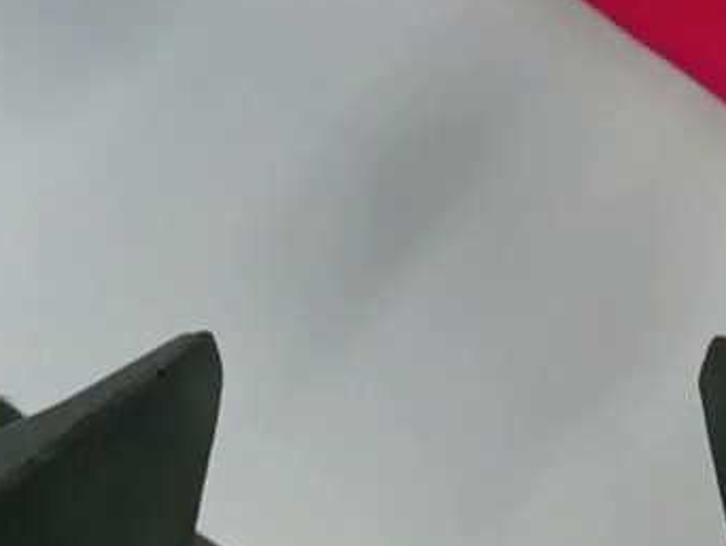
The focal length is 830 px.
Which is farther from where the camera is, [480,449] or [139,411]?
[480,449]

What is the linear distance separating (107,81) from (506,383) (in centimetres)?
20.1

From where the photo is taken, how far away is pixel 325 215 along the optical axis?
0.349 metres

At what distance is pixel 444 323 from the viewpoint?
1.137 feet

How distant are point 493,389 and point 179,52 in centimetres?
18.6

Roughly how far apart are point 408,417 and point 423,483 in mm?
29

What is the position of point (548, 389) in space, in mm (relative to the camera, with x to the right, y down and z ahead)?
(79, 49, 345)

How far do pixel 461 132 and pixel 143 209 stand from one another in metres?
0.133

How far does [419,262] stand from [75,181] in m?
0.141

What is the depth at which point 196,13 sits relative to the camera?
352 mm

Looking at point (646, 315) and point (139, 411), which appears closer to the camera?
point (139, 411)

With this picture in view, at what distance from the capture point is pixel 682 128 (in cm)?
34.9

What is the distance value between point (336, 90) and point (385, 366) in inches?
4.49

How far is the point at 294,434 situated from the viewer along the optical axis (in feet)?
1.133

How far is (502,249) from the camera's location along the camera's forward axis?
34.7 centimetres

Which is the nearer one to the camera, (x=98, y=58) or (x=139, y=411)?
(x=139, y=411)

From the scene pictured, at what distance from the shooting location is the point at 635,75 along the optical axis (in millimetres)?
350

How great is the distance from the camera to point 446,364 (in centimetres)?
34.6

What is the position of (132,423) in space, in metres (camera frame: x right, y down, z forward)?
(-0.030, 0.020, 0.110)

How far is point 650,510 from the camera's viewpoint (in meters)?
0.342

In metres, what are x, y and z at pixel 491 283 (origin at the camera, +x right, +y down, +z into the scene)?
(0.054, 0.005, 0.347)
